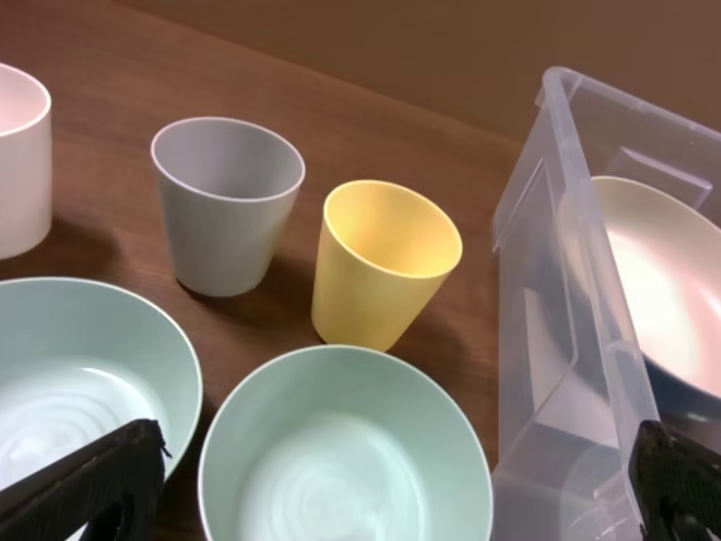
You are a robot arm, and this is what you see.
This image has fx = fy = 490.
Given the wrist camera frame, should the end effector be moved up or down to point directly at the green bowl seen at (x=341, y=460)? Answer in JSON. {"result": "down"}
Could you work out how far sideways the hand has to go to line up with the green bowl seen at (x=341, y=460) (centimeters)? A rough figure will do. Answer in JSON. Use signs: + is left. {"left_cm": 3}
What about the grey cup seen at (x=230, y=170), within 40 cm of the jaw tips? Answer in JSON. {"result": true}
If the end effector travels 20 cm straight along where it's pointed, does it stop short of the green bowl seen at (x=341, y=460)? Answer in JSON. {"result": false}
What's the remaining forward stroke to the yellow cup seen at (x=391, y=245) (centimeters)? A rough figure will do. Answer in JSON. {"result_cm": 21}
